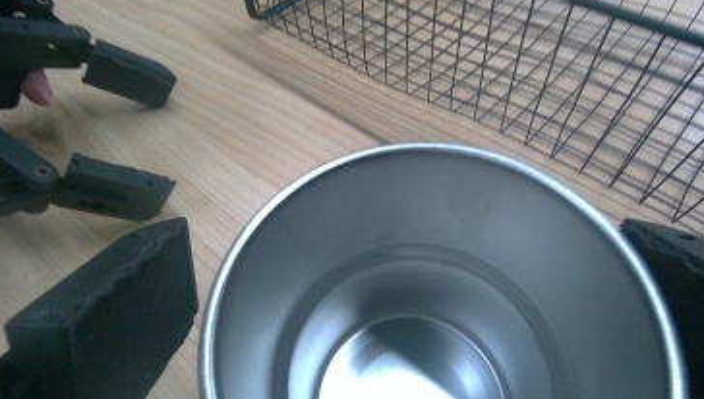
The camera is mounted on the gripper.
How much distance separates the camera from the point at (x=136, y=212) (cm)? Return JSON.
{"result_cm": 18.0}
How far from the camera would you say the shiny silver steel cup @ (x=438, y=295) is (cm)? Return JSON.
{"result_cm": 10.6}
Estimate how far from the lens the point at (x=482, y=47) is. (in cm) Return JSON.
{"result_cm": 25.0}
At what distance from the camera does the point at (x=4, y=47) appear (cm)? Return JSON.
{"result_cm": 18.6}
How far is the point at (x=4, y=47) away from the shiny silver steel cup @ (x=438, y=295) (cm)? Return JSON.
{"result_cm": 21.0}
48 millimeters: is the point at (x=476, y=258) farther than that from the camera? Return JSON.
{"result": true}
